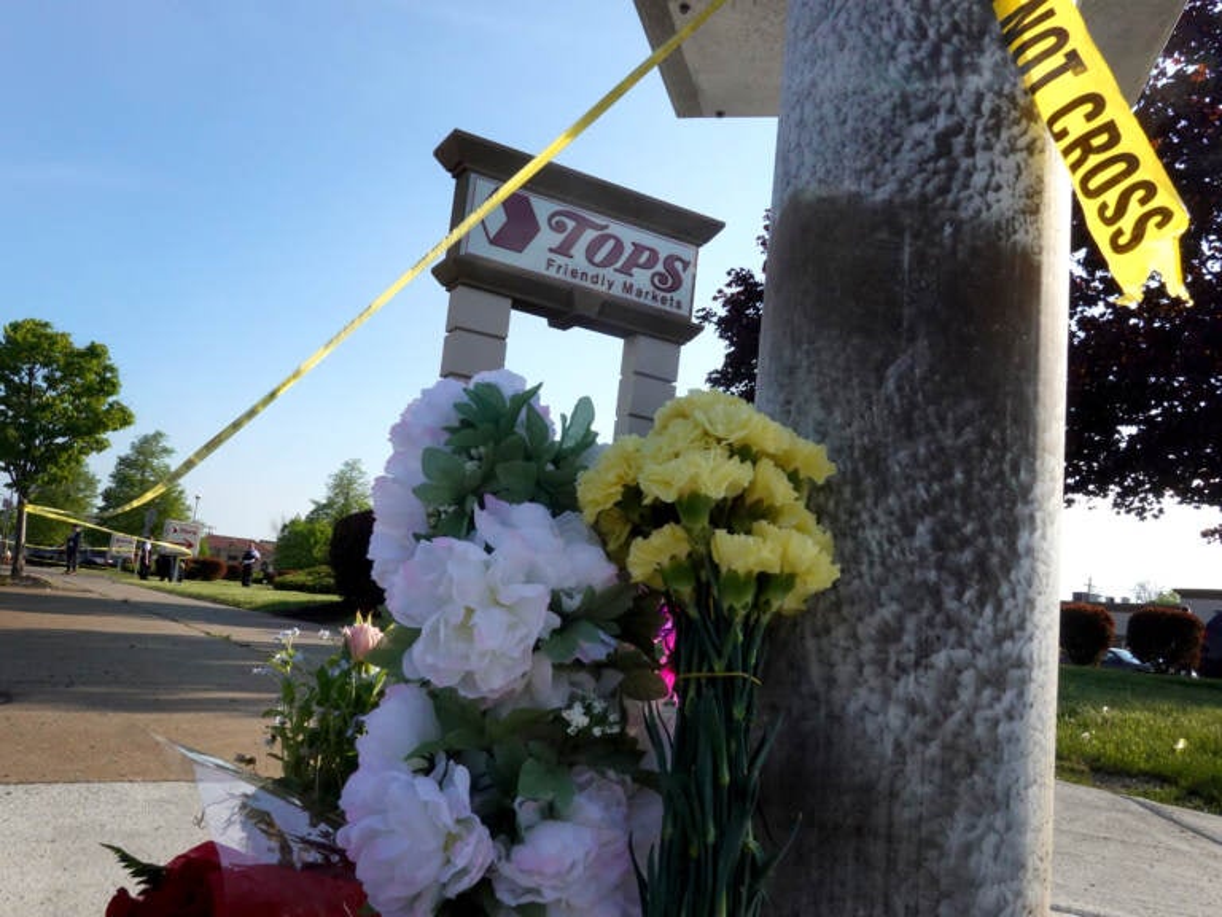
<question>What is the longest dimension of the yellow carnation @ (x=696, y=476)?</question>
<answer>6.5cm</answer>
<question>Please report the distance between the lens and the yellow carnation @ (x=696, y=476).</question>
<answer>71.6cm</answer>
